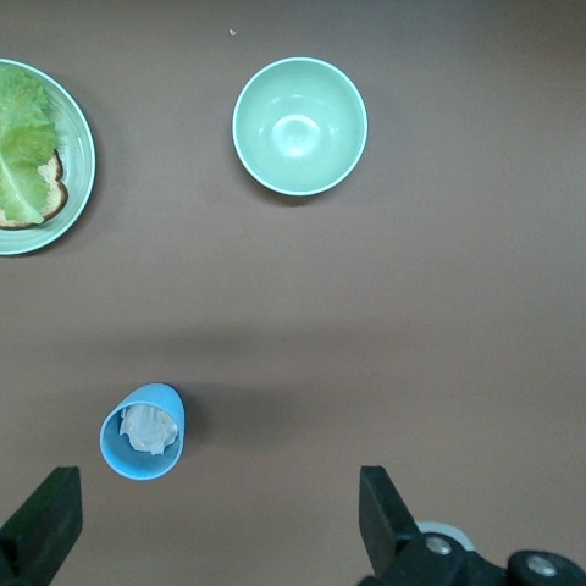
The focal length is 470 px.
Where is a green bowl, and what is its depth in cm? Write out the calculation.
Location: (300, 115)
Edge pixels: (299, 57), (299, 194)
Size in the image = 194 − 57 = 137 px
True size ≈ 13.5 cm
Depth = focal length × true size / size in the image = 470 × 13.5 / 137 = 46.3 cm
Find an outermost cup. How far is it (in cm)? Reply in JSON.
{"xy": [134, 464], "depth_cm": 47.8}
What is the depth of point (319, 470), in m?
0.569
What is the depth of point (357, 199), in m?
0.535
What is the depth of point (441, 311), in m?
0.554
